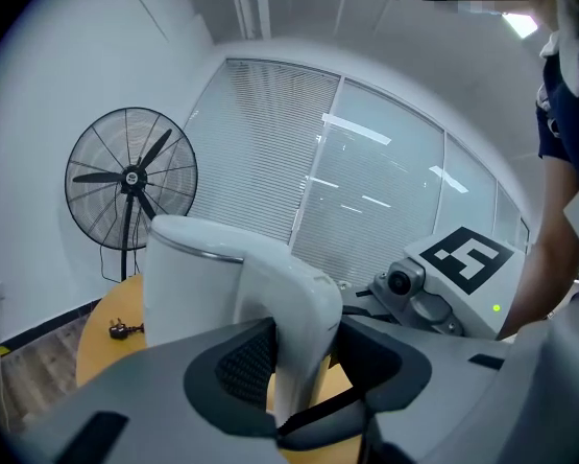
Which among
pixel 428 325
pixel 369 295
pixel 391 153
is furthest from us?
pixel 391 153

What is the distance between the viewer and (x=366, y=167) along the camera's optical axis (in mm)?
979

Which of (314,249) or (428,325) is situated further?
(314,249)

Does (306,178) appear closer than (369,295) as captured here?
No

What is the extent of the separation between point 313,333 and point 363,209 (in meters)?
1.055

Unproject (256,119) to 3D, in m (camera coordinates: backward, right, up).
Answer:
(-0.993, -0.247, 0.796)

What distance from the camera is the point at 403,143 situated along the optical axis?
966 mm

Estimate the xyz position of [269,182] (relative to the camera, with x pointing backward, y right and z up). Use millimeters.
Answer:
(-998, -130, 320)

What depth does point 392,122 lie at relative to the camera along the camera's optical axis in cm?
96.5

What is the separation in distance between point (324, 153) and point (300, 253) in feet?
2.260

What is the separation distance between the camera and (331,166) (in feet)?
3.236

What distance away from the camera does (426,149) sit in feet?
3.148

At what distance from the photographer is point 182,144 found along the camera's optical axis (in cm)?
76.9

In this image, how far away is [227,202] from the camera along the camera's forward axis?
100.6 centimetres

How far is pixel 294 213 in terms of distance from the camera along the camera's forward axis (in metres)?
0.997

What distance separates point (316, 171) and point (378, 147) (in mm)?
512

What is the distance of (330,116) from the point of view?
98.0 centimetres

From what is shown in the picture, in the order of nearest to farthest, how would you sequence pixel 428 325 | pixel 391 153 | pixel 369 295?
pixel 428 325, pixel 369 295, pixel 391 153

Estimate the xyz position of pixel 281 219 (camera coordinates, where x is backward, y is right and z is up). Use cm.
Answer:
(-99.9, -5.4, 7.7)

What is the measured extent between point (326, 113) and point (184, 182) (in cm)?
105.3

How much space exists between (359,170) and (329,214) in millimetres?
379

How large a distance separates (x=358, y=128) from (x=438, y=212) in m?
0.932

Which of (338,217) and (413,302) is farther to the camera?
(338,217)
